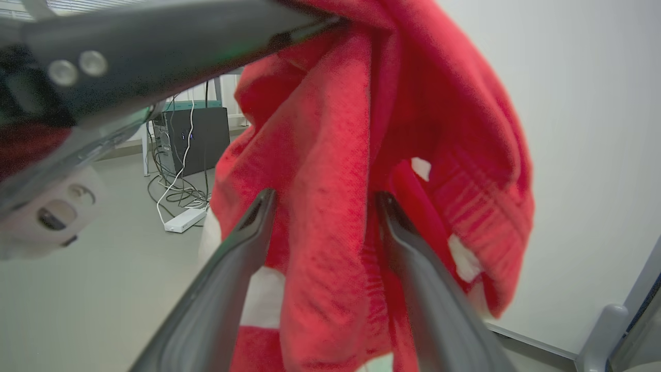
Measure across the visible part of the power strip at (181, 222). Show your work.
Actual size: about 18.9 cm
Endpoints: (168, 231), (203, 209)
Apparent size = sqrt((203 - 168)^2 + (231 - 209)^2) = 41 px
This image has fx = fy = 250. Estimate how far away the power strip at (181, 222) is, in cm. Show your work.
Distance from the camera = focal length * actual size / apparent size = 250 * 18.9 / 41 = 115.2 cm
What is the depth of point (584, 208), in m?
0.470
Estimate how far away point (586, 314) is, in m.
0.513
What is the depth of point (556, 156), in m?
0.472
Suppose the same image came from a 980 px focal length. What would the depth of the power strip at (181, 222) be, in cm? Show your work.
Distance from the camera = focal length * actual size / apparent size = 980 * 18.9 / 41 = 451.8 cm
